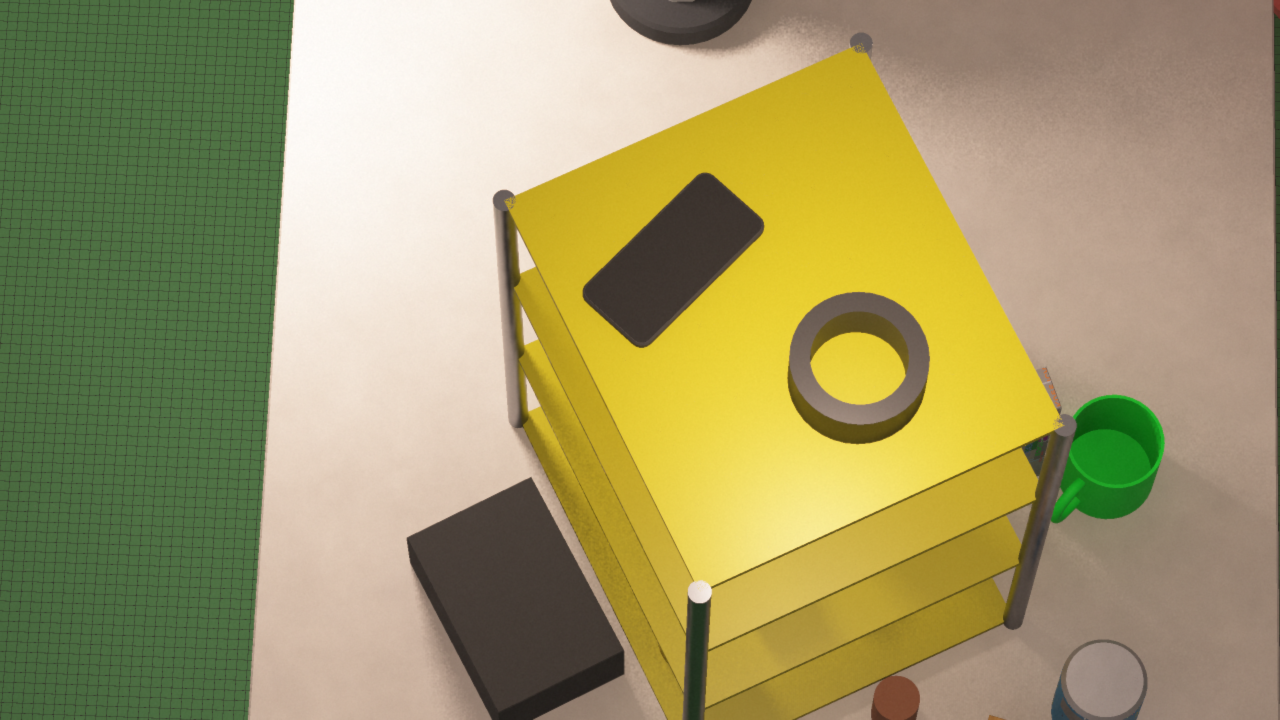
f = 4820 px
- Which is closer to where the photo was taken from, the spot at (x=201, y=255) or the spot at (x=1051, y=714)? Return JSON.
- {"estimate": "spot at (x=1051, y=714)"}
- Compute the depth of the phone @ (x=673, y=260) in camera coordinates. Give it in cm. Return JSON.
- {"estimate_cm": 377}
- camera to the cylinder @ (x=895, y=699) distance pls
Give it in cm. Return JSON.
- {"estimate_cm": 416}
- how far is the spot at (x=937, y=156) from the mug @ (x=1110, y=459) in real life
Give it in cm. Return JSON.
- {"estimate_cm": 33}
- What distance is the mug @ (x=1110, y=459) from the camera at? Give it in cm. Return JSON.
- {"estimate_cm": 429}
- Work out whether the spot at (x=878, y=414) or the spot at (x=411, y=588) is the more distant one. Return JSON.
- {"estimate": "spot at (x=411, y=588)"}
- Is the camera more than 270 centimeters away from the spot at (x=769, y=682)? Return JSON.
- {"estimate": true}
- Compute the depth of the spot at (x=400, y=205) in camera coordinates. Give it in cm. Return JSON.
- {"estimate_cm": 437}
